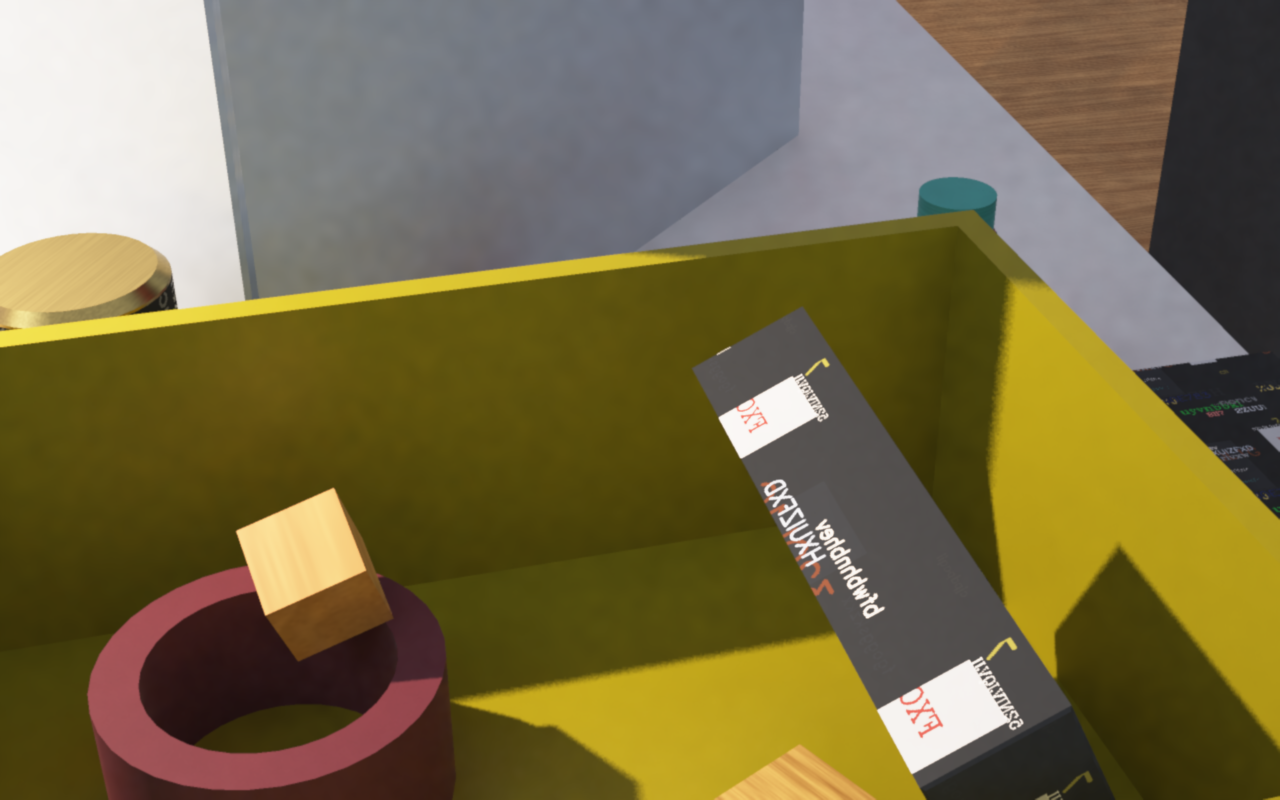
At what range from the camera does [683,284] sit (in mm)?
608

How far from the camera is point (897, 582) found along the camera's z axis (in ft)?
1.42

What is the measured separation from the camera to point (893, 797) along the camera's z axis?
0.55 metres

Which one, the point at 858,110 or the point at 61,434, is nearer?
the point at 61,434

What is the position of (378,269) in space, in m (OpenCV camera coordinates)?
(-0.103, -0.052, 0.704)

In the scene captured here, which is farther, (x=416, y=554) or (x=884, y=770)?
(x=416, y=554)

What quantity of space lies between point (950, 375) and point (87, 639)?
0.32 m

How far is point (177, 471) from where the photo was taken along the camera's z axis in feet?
1.95

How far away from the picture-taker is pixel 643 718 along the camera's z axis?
581 millimetres

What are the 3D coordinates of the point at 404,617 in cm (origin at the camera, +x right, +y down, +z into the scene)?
(-7.3, 6.7, 55.0)

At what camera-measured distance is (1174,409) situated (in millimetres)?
673

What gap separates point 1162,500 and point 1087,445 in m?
0.04

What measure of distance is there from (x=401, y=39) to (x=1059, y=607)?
32.0 centimetres

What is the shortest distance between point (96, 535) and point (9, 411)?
5.5 cm

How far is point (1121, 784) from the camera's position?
55.3 centimetres

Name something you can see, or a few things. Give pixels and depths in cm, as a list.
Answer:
- cube (314,575): 52.4 cm

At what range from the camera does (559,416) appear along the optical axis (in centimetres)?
62.2

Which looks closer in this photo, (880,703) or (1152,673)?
(880,703)
